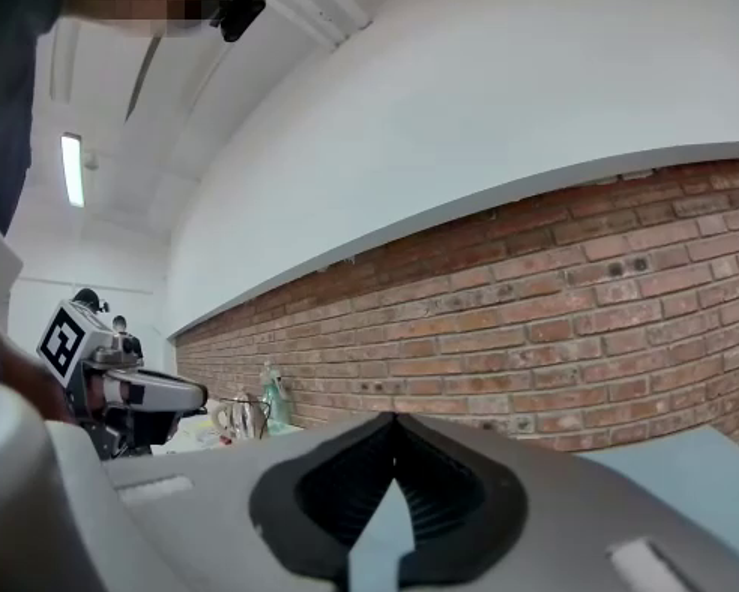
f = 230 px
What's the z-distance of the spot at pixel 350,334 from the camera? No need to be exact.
80 centimeters
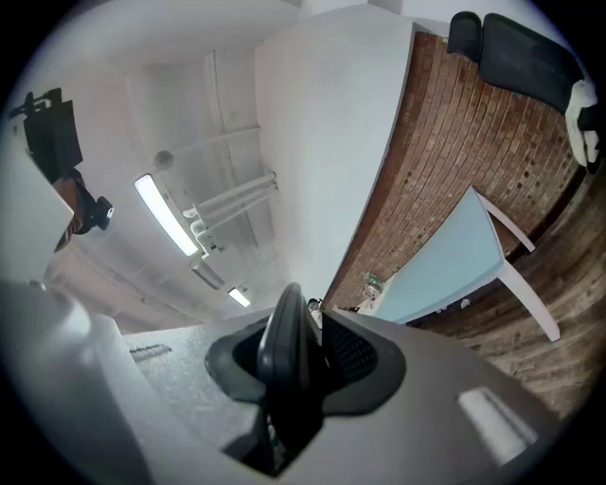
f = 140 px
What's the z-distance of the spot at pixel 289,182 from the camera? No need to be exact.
182 centimeters
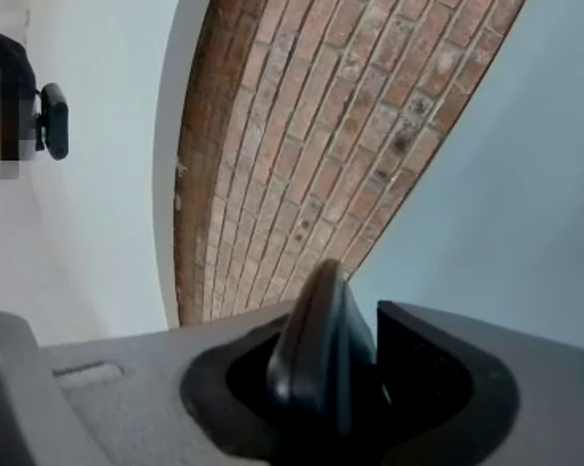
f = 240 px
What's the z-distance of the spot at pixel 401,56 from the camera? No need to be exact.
37 centimeters
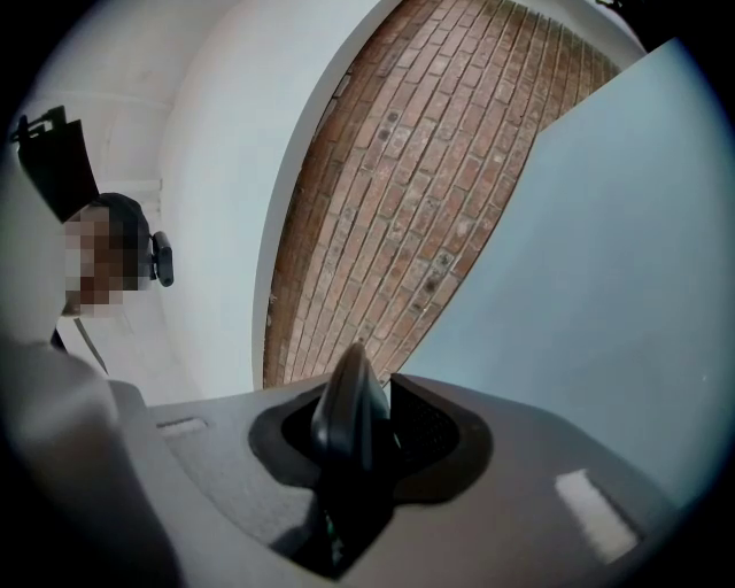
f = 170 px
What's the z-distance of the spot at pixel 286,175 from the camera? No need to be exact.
46 centimeters
